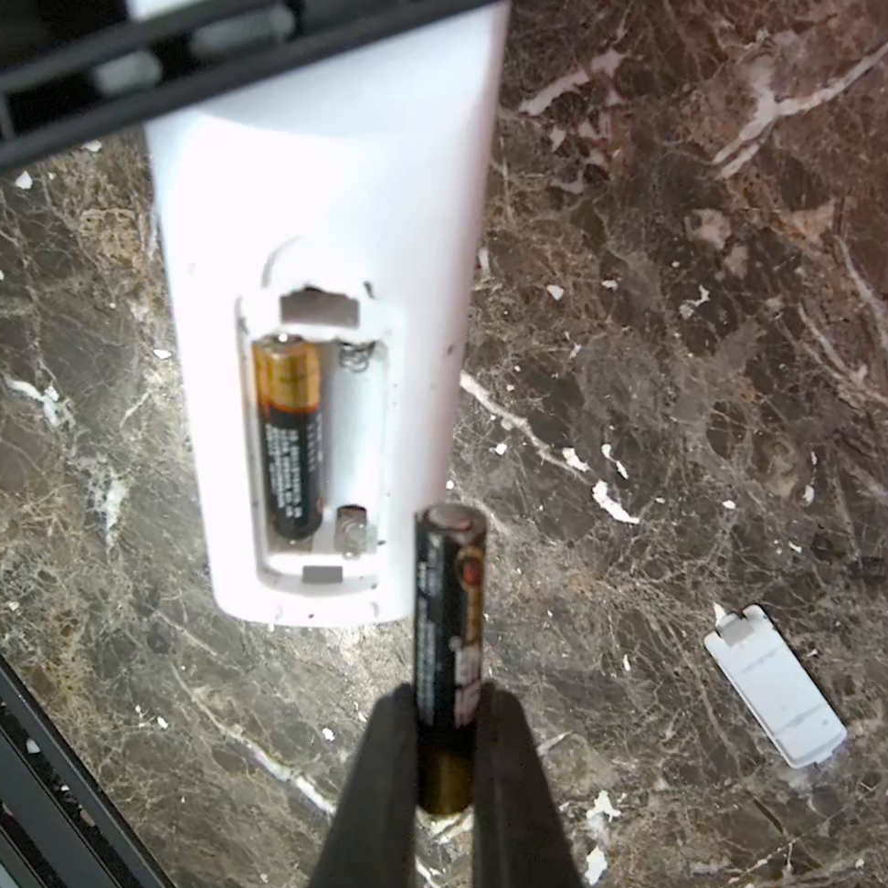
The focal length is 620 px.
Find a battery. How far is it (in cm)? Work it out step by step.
Position in the image: (449, 527)
Endpoints: (447, 813), (451, 504)
Apparent span = √((451 − 447)² + (813 − 504)²) = 309 px
Physical span ≈ 4.3 cm
Distance = focal length × physical span / apparent span = 620 × 4.3 / 309 = 8.6 cm
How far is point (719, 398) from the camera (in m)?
0.23
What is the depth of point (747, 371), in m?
0.23
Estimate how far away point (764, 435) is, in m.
0.23
